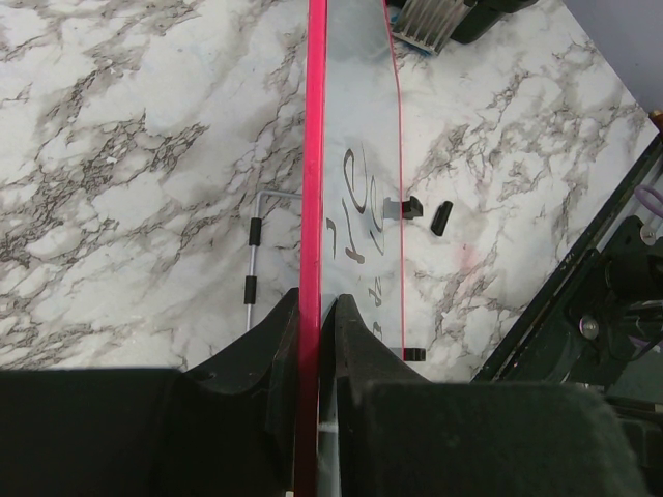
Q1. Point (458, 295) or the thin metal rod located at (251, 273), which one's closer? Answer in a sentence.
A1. In the comparison between the thin metal rod located at (251, 273) and point (458, 295), the closer to the camera is the thin metal rod located at (251, 273).

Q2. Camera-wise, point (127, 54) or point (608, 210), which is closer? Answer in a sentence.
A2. Comparing point (127, 54) and point (608, 210), the smaller distance from the camera belongs to point (127, 54).

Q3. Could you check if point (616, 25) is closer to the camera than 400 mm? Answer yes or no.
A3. no

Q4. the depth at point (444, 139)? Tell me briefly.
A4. Looking through the camera, point (444, 139) is about 480 mm away.

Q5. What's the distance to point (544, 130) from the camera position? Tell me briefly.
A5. The distance between the lens and point (544, 130) is 538 mm.

